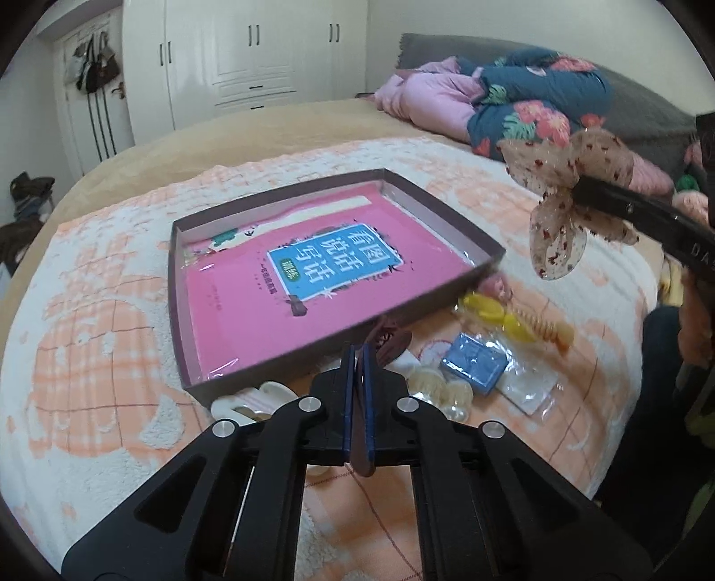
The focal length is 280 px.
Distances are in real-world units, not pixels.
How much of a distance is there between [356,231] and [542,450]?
0.289 metres

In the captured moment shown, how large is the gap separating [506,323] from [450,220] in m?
0.158

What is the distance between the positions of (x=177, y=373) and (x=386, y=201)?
336 millimetres

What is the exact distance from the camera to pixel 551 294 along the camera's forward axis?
0.823 ft

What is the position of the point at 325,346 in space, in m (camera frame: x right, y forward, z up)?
(-0.020, 0.176, -0.040)

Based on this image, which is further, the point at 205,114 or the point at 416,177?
the point at 205,114

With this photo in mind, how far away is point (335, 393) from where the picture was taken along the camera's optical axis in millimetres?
86

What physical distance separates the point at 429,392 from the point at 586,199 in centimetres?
15.1

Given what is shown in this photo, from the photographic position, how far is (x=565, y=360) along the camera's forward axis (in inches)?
7.46

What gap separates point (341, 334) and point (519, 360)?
0.138 m

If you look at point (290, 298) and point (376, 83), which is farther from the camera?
point (376, 83)

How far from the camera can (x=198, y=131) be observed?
37.67 inches

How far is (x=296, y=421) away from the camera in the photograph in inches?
2.68

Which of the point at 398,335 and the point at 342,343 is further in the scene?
the point at 342,343

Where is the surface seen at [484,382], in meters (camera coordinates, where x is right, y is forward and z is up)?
(0.084, 0.161, -0.065)

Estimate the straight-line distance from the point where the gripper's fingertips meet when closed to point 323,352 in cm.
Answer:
5.5

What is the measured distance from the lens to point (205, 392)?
0.472 ft

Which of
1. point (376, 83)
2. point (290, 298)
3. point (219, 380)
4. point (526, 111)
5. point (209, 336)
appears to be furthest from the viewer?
point (376, 83)

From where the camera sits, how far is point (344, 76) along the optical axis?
2244 mm

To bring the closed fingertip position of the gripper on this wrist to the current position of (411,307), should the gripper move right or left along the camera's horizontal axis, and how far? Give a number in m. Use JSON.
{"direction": "right", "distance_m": 0.041}

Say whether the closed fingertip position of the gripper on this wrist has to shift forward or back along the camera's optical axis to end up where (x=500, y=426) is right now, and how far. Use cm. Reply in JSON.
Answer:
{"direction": "back", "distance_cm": 6.8}

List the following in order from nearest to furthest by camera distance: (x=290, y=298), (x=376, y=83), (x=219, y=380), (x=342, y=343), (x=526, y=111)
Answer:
(x=219, y=380)
(x=342, y=343)
(x=290, y=298)
(x=526, y=111)
(x=376, y=83)

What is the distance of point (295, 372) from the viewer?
179 mm

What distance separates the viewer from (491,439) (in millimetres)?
59

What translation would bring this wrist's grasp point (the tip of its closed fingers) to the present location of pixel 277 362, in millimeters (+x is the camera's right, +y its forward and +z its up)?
(-49, 30, -13)

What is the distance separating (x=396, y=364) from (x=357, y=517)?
0.356ft

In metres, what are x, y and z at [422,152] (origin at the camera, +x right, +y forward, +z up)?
(0.155, 0.594, 0.316)
